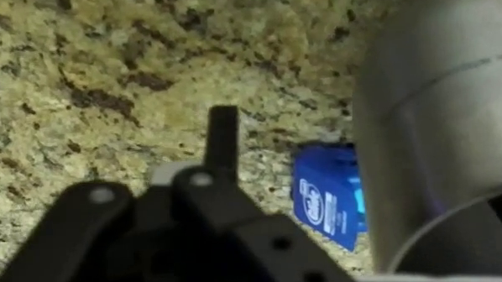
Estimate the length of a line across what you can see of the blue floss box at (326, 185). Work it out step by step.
Real span ≈ 4.2 cm
Edge pixels: (323, 143), (332, 240)
Span in the image = √((332 − 323)² + (240 − 143)²) = 97 px
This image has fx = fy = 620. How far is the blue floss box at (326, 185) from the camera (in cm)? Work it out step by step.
Depth = focal length × real span / span in the image = 620 × 4.2 / 97 = 26.8 cm
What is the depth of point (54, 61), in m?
0.258
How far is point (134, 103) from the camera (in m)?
0.267
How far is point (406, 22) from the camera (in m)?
0.199
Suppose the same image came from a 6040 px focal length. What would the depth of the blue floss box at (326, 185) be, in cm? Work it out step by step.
Depth = focal length × real span / span in the image = 6040 × 4.2 / 97 = 261.5 cm
